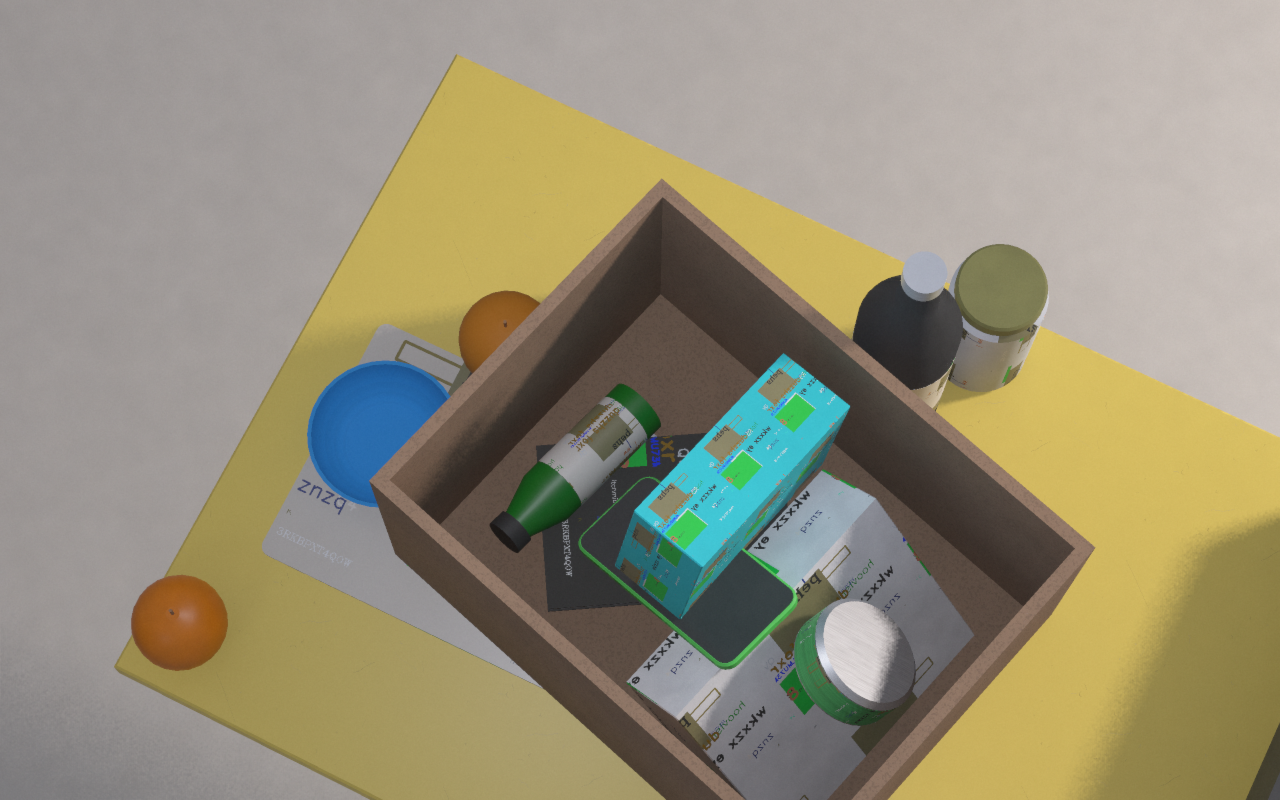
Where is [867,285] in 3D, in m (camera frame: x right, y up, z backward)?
(0.178, 0.090, -2.241)

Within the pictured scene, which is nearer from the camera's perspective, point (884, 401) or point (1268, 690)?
point (884, 401)

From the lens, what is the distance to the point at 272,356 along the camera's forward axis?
2893 mm

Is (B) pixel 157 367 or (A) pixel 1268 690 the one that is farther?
(B) pixel 157 367

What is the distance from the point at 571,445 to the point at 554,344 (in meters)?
0.079

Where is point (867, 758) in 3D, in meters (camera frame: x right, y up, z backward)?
(0.170, -0.267, -2.131)

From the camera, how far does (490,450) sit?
2.144 meters

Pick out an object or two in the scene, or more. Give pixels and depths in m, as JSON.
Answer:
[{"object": "can", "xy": [854, 662], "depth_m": 1.970}, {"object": "bottle", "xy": [577, 466], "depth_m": 2.091}]

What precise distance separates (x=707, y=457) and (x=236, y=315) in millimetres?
1067

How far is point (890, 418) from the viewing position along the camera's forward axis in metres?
2.036

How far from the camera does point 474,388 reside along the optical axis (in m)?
1.985

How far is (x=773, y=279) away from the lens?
79.05 inches

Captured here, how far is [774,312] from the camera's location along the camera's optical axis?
2.044 m

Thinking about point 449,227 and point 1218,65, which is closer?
point 449,227

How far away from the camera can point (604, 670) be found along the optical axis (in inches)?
84.62

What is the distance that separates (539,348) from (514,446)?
0.170 m

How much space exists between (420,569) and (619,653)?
16.3 centimetres

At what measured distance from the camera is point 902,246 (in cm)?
292.6
